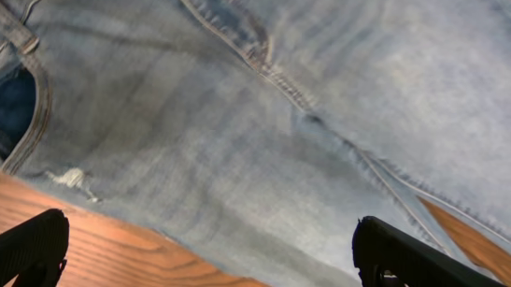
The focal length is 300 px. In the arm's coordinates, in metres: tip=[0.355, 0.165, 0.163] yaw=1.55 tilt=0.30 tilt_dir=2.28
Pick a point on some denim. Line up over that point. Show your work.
Denim: at (235, 95)
Spot straight below the gripper: (166, 108)
Gap right in the image ~ 0.061 m
Gap up in the image ~ 0.009 m
Image right, in the arm's axes = (cos(yaw), sin(yaw)) = (cos(1.55), sin(1.55)) = (0.021, 1.000)
Image up, in the arm's axes = (-sin(yaw), cos(yaw)) = (-1.000, 0.021)
Move = gap right * image right + gap up * image up = 0.061 * (0.021, 1.000) + 0.009 * (-1.000, 0.021) = (-0.008, 0.061) m
New position = tip + move = (0.355, 0.165) + (-0.008, 0.061) = (0.347, 0.226) m
Length of the move = sqrt((-0.008)**2 + 0.061**2) = 0.062 m
Lined up before moving (within 0.02 m)? 0.062 >= 0.02, so no
